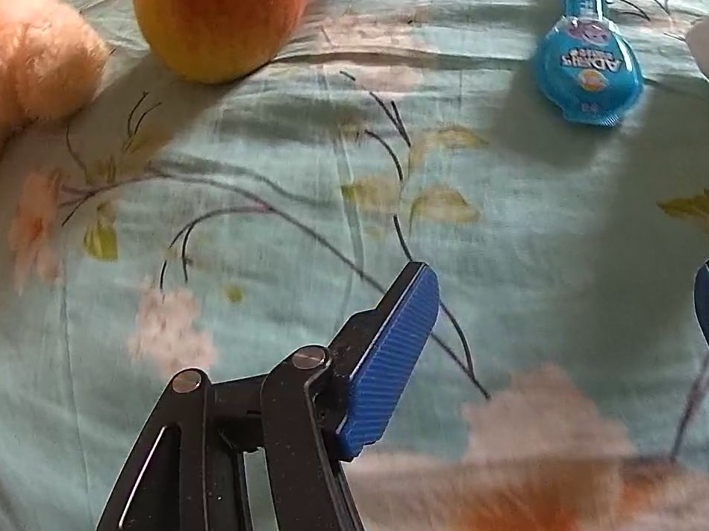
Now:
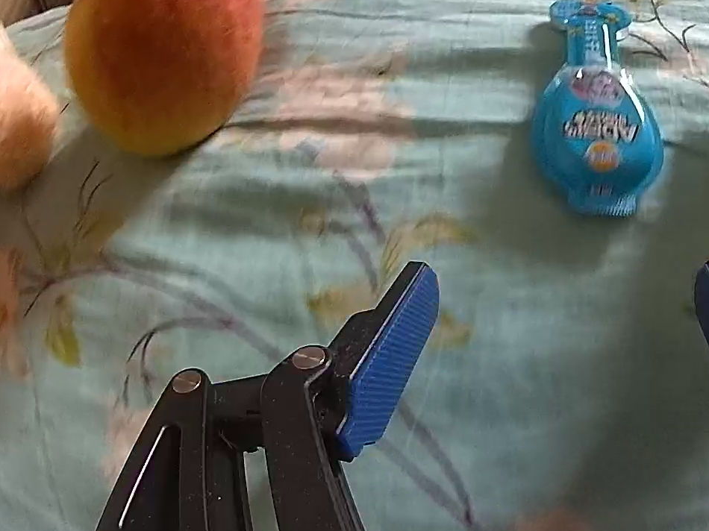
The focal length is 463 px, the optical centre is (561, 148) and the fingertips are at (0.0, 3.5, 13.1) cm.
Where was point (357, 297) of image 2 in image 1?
[386, 186]
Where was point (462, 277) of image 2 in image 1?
[474, 171]
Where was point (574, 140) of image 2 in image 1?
[568, 67]
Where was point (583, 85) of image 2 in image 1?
[577, 30]
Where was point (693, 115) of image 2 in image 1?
[671, 62]
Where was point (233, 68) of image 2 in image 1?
[289, 8]
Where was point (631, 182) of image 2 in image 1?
[615, 102]
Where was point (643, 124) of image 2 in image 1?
[626, 61]
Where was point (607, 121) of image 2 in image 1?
[596, 56]
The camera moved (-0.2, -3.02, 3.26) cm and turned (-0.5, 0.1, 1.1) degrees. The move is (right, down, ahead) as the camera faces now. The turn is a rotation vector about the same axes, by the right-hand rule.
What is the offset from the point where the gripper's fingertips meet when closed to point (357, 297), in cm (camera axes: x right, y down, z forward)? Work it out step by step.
Same point in image 1: (386, 186)
Lens distortion: too large to triangulate
Depth ≈ 11.9 cm
Right of the camera ≈ -5.9 cm
Down from the camera ≈ 4.3 cm
From the fingertips = (right, down, depth) − fingertips = (-5.9, 4.3, 11.9) − (0.0, 3.5, 13.1) = (-5.9, 0.8, -1.2) cm
Would the fingertips close on that exact spot? no
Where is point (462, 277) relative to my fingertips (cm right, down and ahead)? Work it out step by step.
Same point in image 1: (474, 171)
Lens distortion: small
Corrected for the turn = (474, 171) rotated by (0.5, -0.1, -1.1) degrees = (474, 169)
Parallax in y = 169 − 277 = -108 px
Pixels from centre = 169 − 148 = 21 px
Depth = (focal length × move down − pixels from centre × move ahead) ÷ parallax = (463 × (-3.02) − 21 × 3.26) ÷ (-108) = (-1398.26 − 68.46) ÷ (-108) = -1466.72 ÷ (-108) = 13.6 cm
Right of the camera ≈ -3.1 cm
Down from the camera ≈ 4.0 cm
From the fingertips = (right, down, depth) − fingertips = (-3.1, 4.0, 13.6) − (0.0, 3.5, 13.1) = (-3.1, 0.5, 0.5) cm
Would the fingertips close on that exact spot? maybe
